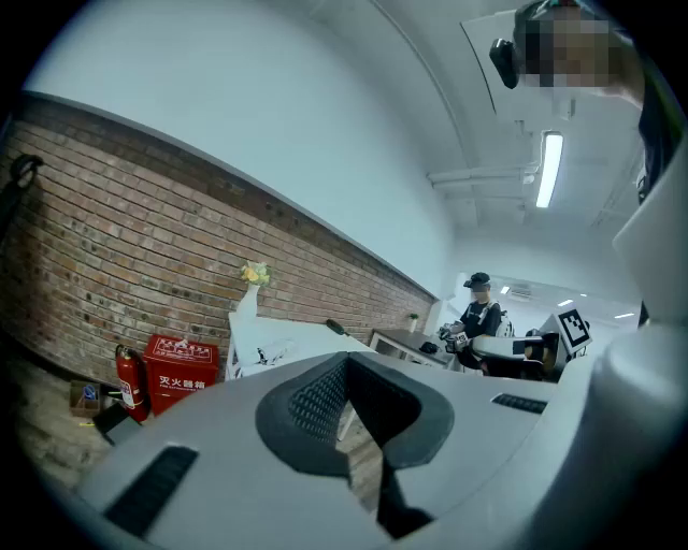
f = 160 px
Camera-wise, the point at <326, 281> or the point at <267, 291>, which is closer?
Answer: The point at <267, 291>.
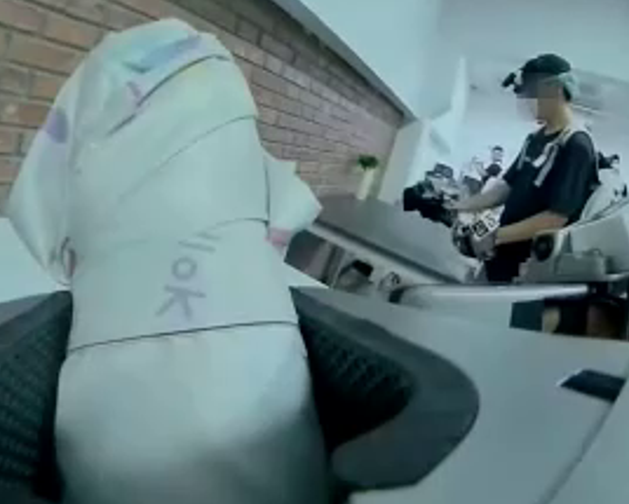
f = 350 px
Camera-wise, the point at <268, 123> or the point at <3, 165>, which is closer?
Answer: The point at <3, 165>.
